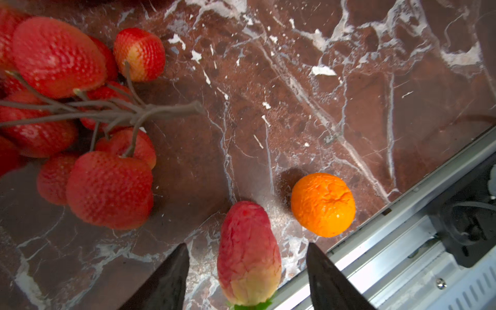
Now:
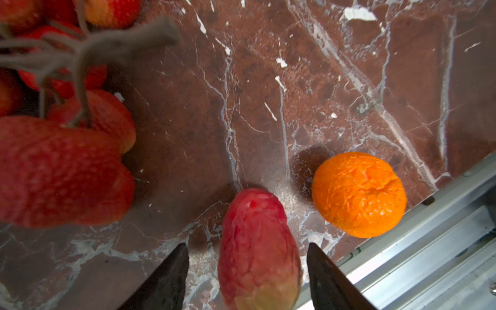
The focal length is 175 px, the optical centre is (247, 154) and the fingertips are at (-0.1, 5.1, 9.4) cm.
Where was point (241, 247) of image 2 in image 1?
[235, 244]
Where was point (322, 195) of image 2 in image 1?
[297, 204]
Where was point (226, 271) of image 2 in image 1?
[224, 263]
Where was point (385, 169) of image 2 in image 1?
[340, 185]
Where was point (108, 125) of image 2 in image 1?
[139, 153]
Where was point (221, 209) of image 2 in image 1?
[219, 218]
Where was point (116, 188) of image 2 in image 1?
[146, 200]
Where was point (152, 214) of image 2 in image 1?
[164, 222]
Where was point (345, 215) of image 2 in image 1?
[312, 218]
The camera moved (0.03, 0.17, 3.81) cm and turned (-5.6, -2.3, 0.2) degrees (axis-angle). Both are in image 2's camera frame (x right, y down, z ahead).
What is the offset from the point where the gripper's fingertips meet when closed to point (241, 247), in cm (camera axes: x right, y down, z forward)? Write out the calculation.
Same point in image 1: (235, 244)
Lens distortion: small
With the camera's turn undone = (235, 244) rotated by (5.6, 2.3, -0.2) degrees = (243, 223)
Parallax in y = 223 - 247 = -24 px
Pixels from centre = 223 - 154 = 69 px
Depth = (focal length × move down - pixels from centre × move ahead) / parallax = (175 × 0.17 - 69 × 3.81) / (-24) = (29.75 - 262.89) / (-24) = -233.14 / (-24) = 9.7 cm
Right of the camera ≈ -0.3 cm
Down from the camera ≈ 4.9 cm
From the fingertips = (right, down, depth) - fingertips = (-0.3, 4.9, 9.7) - (-0.1, 5.1, 9.4) = (-0.2, -0.2, 0.3) cm
Between the fingers? yes
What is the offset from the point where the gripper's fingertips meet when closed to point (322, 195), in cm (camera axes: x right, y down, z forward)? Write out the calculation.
Same point in image 1: (297, 204)
Lens distortion: small
With the camera's turn undone = (297, 204) rotated by (5.6, 2.3, -0.2) degrees = (304, 186)
Parallax in x = 304 - 322 = -18 px
Pixels from centre = 304 - 247 = 57 px
Depth = (focal length × move right - pixels from centre × move ahead) / parallax = (175 × 0.03 - 57 × 3.81) / (-18) = (5.25 - 217.17) / (-18) = -211.92 / (-18) = 11.8 cm
Right of the camera ≈ 5.1 cm
Down from the camera ≈ 2.6 cm
From the fingertips = (right, down, depth) - fingertips = (5.1, 2.6, 11.8) - (-0.1, 5.1, 9.4) = (5.2, -2.5, 2.4) cm
Between the fingers? no
